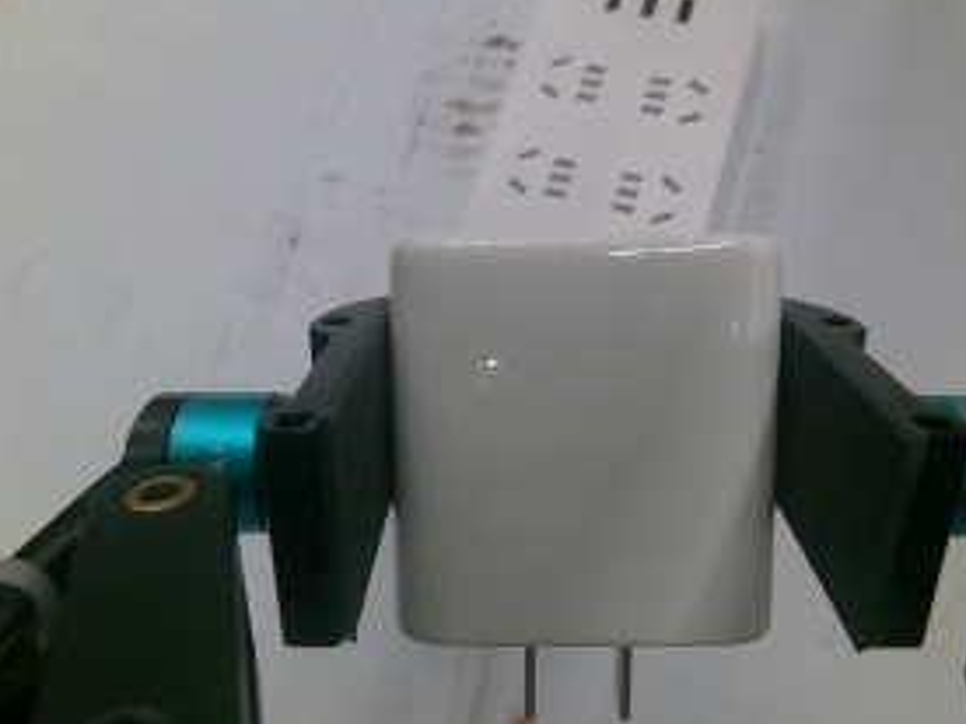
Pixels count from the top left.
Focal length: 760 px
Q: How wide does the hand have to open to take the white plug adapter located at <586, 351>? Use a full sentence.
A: The true width of the white plug adapter located at <586, 351> is 5 cm.
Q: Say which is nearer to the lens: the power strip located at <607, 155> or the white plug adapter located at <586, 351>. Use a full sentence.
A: Looking at the power strip located at <607, 155> and the white plug adapter located at <586, 351>, what sits nearer the lens is the white plug adapter.
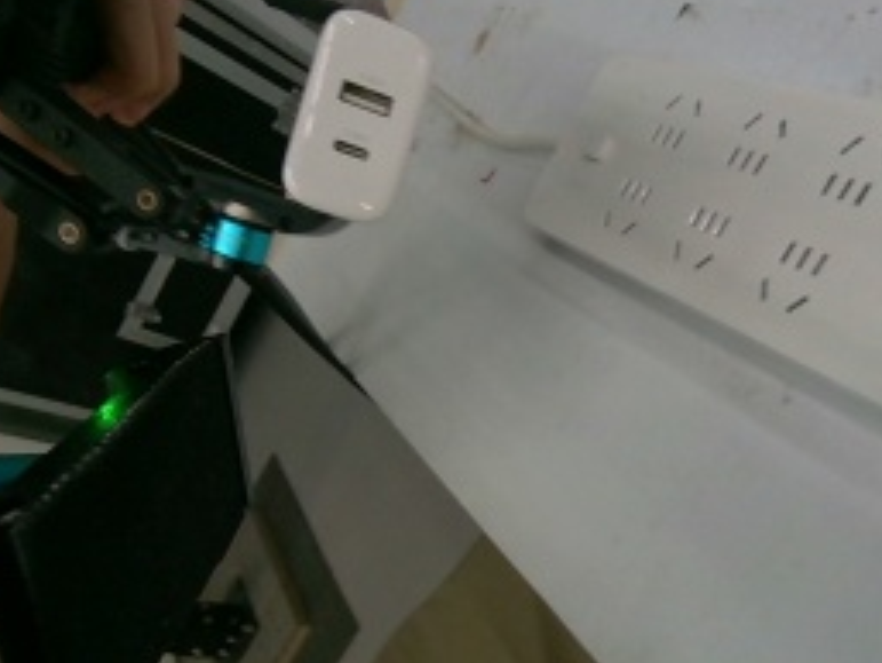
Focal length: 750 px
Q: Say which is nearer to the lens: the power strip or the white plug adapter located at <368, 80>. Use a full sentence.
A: Looking at the power strip and the white plug adapter located at <368, 80>, what sits nearer the lens is the white plug adapter.
